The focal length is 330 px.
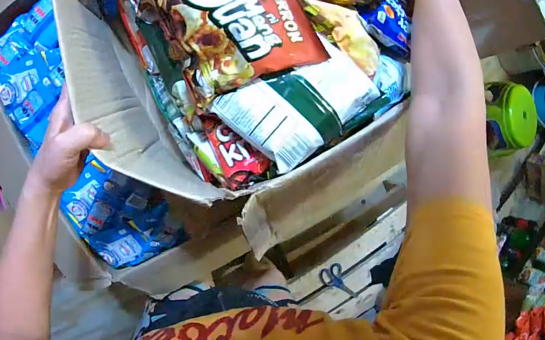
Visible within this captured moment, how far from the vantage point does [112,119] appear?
32.0cm

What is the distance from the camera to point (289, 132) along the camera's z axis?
29.7 centimetres

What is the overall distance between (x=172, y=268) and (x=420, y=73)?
52.4 centimetres

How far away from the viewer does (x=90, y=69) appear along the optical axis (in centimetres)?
28.7

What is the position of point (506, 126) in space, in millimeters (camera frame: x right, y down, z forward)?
(1067, -166, 1180)

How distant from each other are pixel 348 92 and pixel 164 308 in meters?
0.55

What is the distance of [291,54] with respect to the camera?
0.926 ft

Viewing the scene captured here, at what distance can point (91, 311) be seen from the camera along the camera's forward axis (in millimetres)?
1089

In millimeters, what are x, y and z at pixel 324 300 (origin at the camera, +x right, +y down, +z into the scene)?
(175, 404, 957)

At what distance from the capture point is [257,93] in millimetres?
290

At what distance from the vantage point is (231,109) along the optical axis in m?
0.30

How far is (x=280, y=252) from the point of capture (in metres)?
1.13

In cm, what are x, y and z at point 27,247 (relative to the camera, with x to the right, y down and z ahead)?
(-23.9, 8.4, 25.2)

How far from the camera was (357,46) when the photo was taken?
0.32 m
